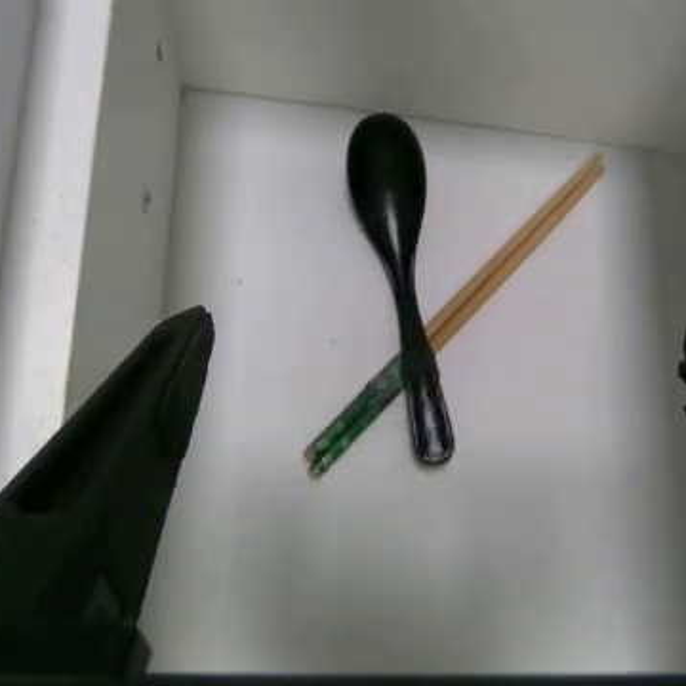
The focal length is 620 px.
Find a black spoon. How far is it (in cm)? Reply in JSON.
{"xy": [385, 168], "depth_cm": 30.1}
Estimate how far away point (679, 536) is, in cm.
30.5
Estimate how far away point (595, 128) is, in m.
0.33
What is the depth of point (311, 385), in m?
0.29
